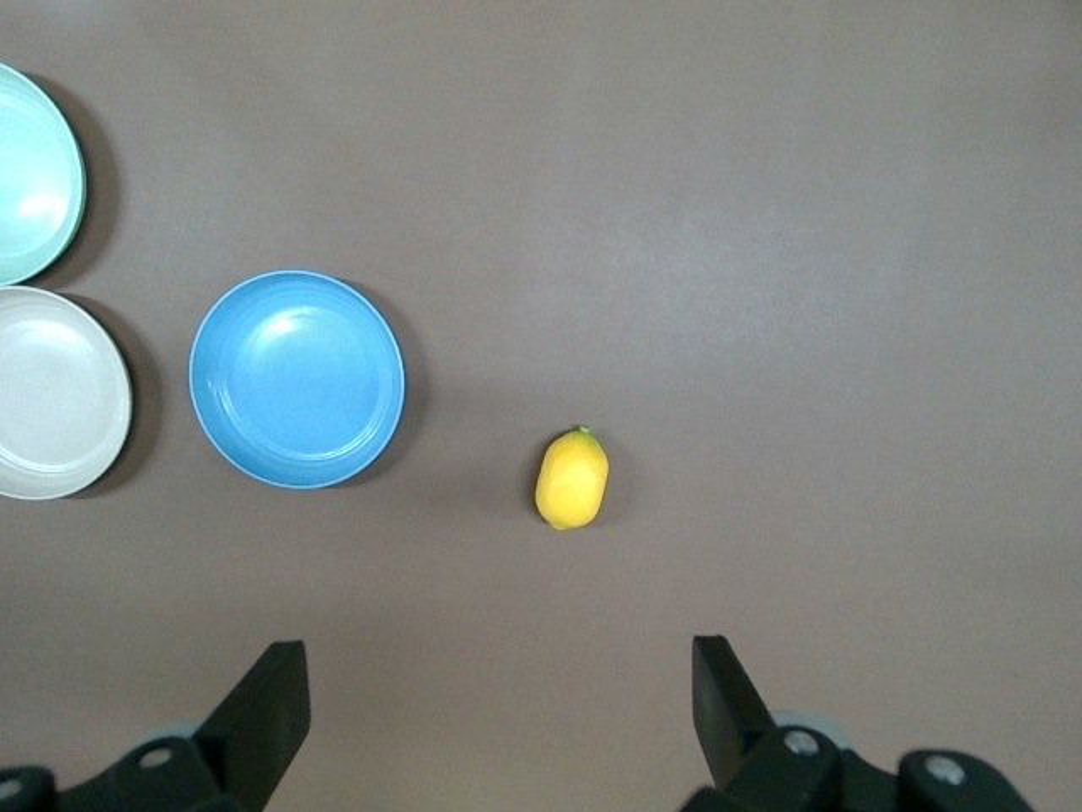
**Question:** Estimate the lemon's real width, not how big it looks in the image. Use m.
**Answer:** I'd say 0.055 m.

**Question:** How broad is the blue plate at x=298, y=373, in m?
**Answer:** That'd be about 0.202 m.

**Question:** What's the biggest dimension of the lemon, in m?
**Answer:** 0.091 m, roughly.

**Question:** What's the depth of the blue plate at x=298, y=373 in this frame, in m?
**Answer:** Its depth is about 0.614 m.

